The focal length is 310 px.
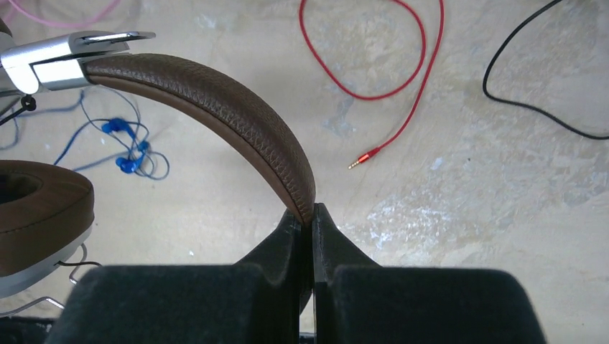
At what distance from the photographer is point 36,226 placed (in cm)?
14.0

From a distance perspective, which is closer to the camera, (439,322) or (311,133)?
(439,322)

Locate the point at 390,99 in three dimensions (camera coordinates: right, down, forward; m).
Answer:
(0.082, -0.080, 0.321)

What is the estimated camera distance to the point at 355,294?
0.107ft

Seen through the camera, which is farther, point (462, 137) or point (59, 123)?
point (59, 123)

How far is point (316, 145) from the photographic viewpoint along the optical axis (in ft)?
1.102

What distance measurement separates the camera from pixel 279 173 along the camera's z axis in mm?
110

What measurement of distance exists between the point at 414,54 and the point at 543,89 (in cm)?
13.1

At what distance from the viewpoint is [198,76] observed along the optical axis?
10.3 cm

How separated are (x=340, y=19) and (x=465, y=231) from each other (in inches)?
10.20

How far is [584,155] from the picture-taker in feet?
1.022

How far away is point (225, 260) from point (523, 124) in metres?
0.356

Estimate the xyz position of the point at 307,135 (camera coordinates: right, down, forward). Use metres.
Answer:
(-0.003, -0.044, 0.335)

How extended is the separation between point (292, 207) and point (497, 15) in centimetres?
31.0

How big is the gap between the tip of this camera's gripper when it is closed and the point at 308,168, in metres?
0.033

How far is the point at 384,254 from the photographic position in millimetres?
349

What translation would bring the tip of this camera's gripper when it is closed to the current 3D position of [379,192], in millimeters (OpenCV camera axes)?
(76, 1, 188)

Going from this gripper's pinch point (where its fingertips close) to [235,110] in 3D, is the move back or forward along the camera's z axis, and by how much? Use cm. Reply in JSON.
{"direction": "back", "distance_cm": 4.6}

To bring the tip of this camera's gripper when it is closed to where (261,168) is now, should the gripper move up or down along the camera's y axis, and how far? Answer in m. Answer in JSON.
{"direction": "up", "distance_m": 0.018}

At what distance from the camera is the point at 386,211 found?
0.341 meters

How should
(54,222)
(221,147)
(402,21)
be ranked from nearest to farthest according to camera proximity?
(54,222), (402,21), (221,147)

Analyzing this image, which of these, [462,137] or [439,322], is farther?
[462,137]

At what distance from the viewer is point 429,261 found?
34.6 centimetres

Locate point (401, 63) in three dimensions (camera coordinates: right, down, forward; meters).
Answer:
(0.092, -0.115, 0.314)

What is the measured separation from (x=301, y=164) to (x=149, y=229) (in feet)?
1.068

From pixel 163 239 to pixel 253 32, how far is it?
25.8cm

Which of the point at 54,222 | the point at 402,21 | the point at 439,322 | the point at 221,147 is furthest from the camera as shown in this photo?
the point at 221,147
